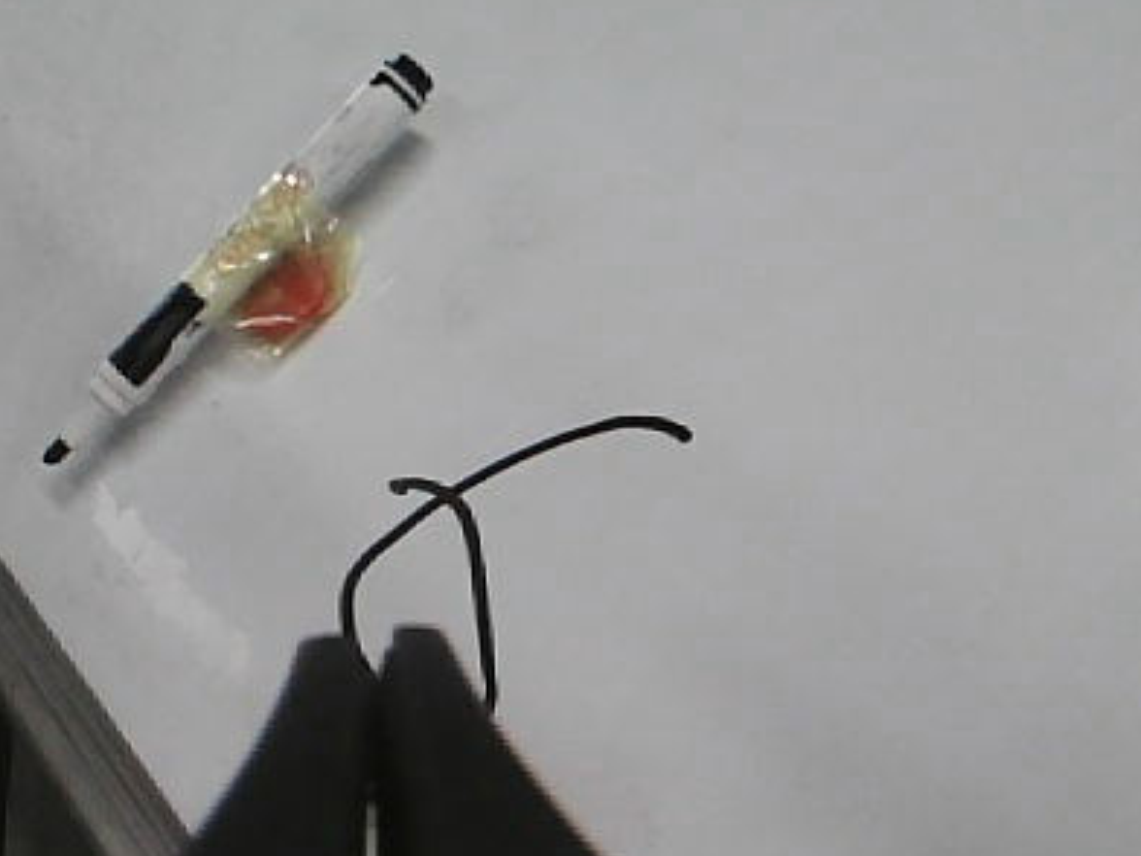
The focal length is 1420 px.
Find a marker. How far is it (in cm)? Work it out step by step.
Location: (385, 103)
Endpoints: (44, 456), (421, 68)
Apparent size = sqrt((421 - 44)^2 + (456 - 68)^2) = 541 px
Actual size: about 14.4 cm
Depth = focal length * actual size / apparent size = 1420 * 14.4 / 541 = 37.8 cm
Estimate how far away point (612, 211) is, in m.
0.354
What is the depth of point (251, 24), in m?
0.425
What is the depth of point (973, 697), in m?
0.279
